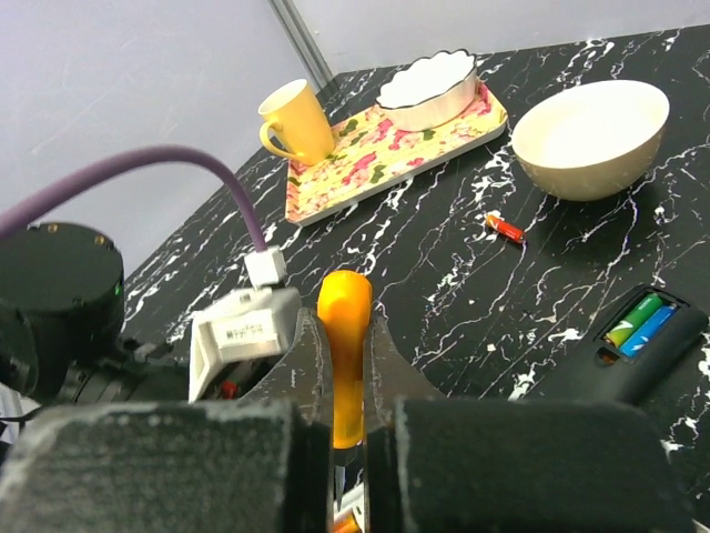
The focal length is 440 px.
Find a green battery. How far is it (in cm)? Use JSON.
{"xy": [651, 302], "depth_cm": 27.5}
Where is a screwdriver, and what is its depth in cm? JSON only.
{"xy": [346, 289], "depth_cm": 12.2}
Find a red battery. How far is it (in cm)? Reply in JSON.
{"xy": [501, 227], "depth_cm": 39.1}
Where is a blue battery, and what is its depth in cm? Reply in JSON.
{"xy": [637, 341], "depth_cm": 26.3}
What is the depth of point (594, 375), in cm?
26.3
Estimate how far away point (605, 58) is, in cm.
50.5
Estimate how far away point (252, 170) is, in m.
0.759
